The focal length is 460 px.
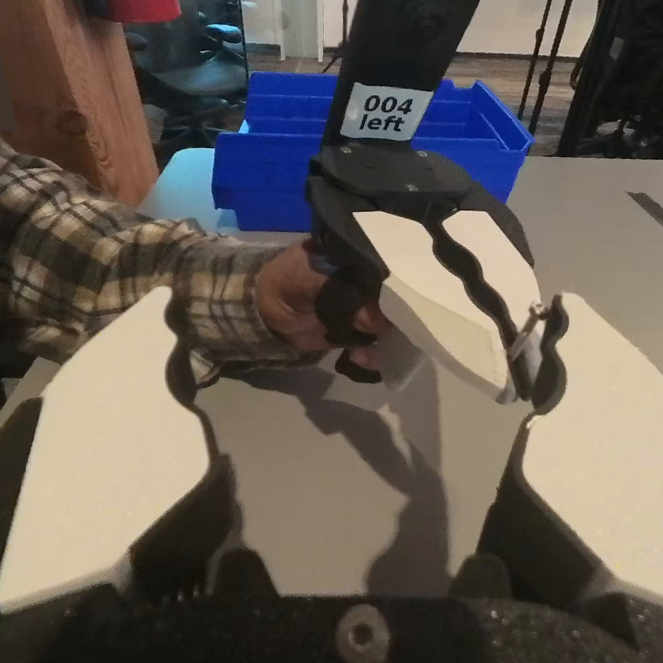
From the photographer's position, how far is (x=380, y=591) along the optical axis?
0.224m

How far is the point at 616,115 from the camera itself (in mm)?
2027

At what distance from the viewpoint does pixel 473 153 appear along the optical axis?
403mm

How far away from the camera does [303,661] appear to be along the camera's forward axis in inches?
1.91

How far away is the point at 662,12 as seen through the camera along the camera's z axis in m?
1.671

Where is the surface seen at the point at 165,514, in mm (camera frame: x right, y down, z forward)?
(-23, 26, 68)

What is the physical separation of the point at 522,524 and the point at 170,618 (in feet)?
0.161

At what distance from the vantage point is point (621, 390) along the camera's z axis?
0.085 metres

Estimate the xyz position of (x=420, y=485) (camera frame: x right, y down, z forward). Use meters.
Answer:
(0.053, 0.088, 0.264)

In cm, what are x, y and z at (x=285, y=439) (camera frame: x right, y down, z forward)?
(-2.6, 6.7, 29.0)

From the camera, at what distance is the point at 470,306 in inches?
5.84

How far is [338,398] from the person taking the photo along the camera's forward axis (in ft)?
1.028

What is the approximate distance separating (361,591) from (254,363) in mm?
165

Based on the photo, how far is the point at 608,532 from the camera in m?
0.062
